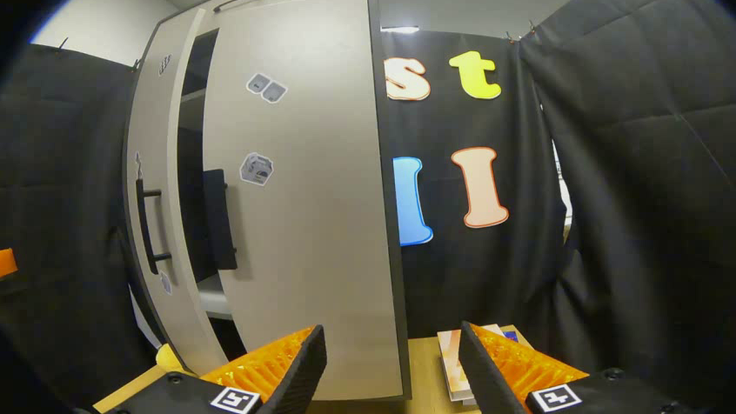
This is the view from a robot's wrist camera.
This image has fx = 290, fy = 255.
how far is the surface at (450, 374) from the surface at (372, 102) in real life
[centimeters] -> 59.5 cm
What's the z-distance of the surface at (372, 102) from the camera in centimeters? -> 34.0 cm
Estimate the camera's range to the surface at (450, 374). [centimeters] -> 46.4 cm
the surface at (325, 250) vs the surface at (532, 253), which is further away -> the surface at (532, 253)
